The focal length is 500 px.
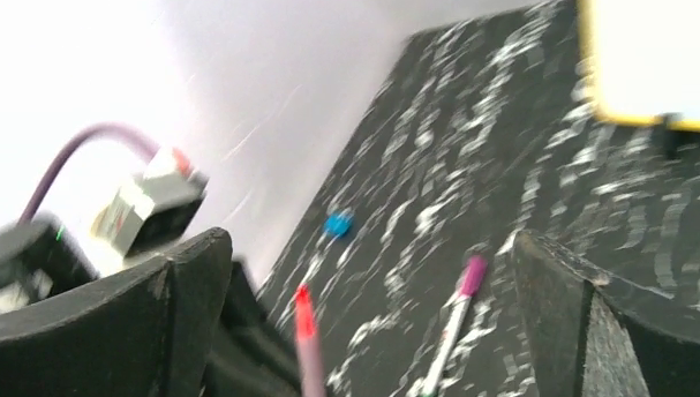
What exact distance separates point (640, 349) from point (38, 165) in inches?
27.00

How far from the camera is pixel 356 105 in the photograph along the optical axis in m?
0.840

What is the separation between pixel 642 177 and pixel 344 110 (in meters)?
0.523

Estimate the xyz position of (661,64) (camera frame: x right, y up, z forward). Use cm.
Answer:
(25.2, 10.9, 37.8)

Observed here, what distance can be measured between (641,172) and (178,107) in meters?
0.573

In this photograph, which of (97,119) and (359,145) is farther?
(359,145)

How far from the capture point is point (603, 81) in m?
0.430

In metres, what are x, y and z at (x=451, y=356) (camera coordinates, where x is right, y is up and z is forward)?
(0.092, -0.141, 0.446)

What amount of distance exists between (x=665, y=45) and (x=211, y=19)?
57.7 cm

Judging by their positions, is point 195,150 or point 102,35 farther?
point 195,150

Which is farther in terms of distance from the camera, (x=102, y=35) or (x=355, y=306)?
(x=102, y=35)

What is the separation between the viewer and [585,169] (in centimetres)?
45.3

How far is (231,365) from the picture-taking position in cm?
27.3

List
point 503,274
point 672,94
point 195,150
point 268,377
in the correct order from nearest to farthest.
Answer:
point 268,377 < point 672,94 < point 503,274 < point 195,150

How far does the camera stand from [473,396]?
1.344 ft

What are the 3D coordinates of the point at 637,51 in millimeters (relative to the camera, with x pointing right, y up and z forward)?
(240, 123, 392)

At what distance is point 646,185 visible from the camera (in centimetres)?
39.9

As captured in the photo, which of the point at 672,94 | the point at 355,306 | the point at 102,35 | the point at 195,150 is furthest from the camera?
the point at 195,150

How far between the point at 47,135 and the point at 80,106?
49 millimetres

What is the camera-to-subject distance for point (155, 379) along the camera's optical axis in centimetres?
10.6

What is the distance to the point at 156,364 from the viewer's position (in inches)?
4.20

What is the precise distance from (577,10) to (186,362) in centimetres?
63.4

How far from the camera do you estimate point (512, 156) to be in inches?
20.92
